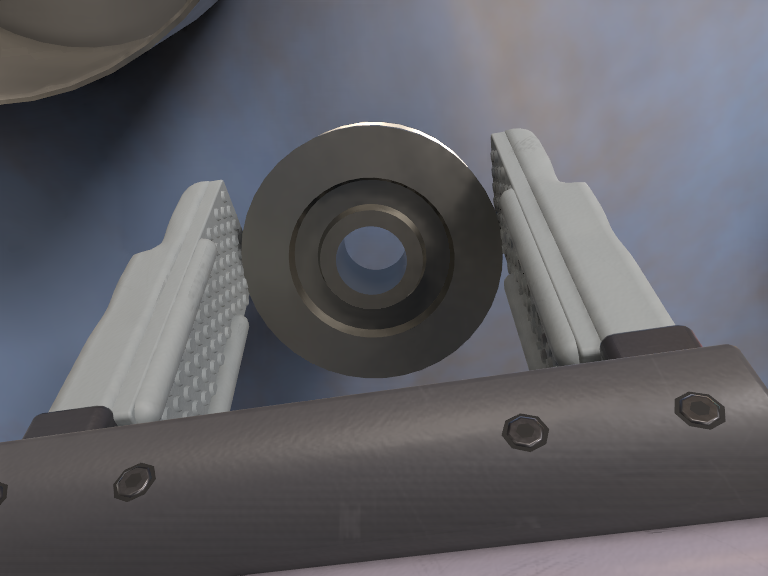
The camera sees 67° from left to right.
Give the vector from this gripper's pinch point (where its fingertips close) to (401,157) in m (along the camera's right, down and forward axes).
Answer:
(0.009, -0.009, -0.013)

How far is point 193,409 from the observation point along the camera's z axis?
109 millimetres

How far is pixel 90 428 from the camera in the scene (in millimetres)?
84

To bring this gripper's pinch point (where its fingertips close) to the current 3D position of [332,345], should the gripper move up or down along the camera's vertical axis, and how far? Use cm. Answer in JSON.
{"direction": "down", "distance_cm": 3.7}

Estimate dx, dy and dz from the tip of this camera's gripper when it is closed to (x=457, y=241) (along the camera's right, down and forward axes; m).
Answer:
(0.023, 0.010, -0.007)

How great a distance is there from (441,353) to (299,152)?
0.06 meters

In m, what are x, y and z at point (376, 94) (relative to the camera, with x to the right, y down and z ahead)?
(-0.003, -0.066, 0.198)

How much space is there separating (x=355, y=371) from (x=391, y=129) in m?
0.06

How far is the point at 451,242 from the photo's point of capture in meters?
0.15

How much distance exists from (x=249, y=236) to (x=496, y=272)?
0.06 meters

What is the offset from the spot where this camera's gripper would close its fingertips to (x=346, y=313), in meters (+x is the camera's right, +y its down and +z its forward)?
(-0.005, 0.029, 0.003)

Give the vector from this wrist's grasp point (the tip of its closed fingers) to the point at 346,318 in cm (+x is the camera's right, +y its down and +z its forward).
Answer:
(-0.5, 3.0, 0.4)

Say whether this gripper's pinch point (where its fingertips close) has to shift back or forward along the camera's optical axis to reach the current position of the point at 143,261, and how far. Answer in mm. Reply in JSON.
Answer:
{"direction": "back", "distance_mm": 32}

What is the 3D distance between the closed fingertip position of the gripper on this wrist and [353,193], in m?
0.008

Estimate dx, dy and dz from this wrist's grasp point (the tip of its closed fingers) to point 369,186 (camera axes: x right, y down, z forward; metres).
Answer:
(0.001, -0.003, -0.008)

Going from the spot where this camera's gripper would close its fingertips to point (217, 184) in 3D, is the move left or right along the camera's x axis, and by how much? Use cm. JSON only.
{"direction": "left", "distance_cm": 3.6}

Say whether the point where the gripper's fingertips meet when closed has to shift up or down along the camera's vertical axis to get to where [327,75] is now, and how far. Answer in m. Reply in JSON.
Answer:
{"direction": "up", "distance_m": 0.050}

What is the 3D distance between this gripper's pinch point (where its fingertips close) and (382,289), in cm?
2.3

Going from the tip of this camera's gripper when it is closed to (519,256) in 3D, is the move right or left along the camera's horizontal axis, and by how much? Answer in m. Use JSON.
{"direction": "right", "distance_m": 0.029}

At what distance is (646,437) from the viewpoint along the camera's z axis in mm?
58
